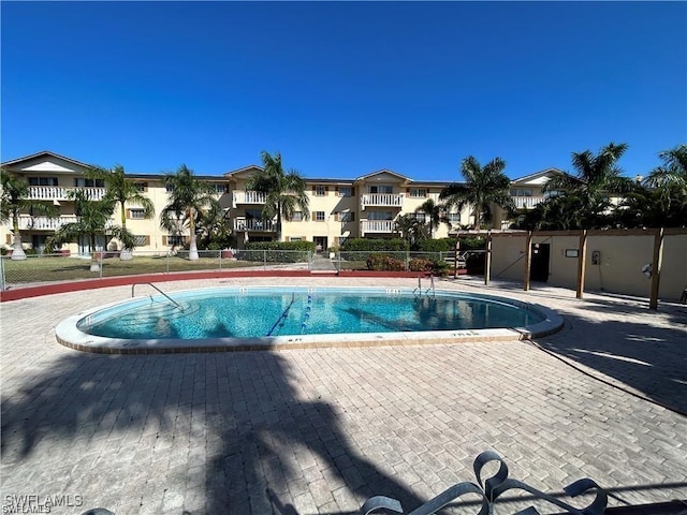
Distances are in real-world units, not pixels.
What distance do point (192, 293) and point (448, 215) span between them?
26557 millimetres

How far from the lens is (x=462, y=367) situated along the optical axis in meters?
5.36

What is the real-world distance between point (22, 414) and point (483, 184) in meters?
29.6

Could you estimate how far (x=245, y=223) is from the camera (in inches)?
1299

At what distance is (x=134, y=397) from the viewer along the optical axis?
4160 mm

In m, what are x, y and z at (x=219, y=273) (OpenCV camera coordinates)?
(-7.39, 0.93, 18.25)

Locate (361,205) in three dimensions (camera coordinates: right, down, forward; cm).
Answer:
(198, -581, 3416)

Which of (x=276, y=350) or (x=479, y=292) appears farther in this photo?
(x=479, y=292)

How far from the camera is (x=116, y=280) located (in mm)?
14625

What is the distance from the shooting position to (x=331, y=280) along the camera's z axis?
17.4m

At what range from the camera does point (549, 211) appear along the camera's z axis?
2103cm

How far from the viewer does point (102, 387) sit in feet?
14.5

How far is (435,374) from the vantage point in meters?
5.03

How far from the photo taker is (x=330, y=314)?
1130cm

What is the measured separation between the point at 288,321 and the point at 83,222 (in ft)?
59.9

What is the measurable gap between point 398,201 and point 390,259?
15608mm

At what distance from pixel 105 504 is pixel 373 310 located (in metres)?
10.1

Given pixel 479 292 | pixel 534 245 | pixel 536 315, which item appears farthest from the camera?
pixel 534 245

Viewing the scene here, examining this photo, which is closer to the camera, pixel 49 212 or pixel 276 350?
pixel 276 350

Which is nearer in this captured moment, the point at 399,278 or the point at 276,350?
the point at 276,350

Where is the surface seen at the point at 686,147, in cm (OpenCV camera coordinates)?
(1710, -549, 1526)

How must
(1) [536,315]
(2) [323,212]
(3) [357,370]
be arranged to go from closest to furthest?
(3) [357,370] < (1) [536,315] < (2) [323,212]

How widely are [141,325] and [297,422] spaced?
8223mm
